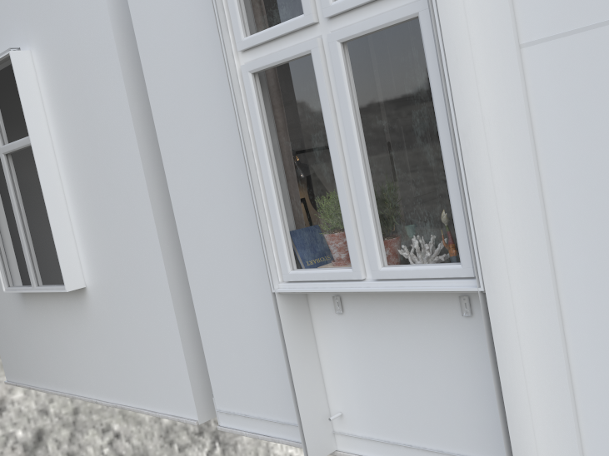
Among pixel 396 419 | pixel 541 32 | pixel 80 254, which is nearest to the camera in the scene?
pixel 541 32

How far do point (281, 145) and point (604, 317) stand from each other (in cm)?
144

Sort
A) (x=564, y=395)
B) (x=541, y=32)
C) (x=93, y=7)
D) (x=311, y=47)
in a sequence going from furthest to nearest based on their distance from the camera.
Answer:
1. (x=93, y=7)
2. (x=311, y=47)
3. (x=564, y=395)
4. (x=541, y=32)

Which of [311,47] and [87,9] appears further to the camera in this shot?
[87,9]

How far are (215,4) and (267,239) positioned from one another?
99cm

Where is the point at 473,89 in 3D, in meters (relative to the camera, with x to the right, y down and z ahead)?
(0.55, -0.45, 2.40)

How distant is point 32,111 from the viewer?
4.72 meters

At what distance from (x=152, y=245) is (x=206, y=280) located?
494 mm

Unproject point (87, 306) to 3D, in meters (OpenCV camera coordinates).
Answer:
(-1.42, 0.52, 4.91)

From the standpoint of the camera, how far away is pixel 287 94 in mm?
2960

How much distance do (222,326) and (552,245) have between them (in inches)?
77.3

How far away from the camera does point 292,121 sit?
2.97m

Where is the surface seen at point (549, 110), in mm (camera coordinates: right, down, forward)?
(765, -368, 2275)

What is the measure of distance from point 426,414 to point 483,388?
0.33 meters

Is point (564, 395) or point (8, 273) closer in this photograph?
point (564, 395)

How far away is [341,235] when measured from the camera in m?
2.90

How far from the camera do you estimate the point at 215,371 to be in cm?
396

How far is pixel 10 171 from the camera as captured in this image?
5.12m

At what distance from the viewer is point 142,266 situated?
169 inches

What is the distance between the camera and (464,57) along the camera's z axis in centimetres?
238

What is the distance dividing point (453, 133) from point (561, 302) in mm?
658

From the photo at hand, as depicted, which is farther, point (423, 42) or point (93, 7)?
point (93, 7)

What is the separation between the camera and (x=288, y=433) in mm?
3601
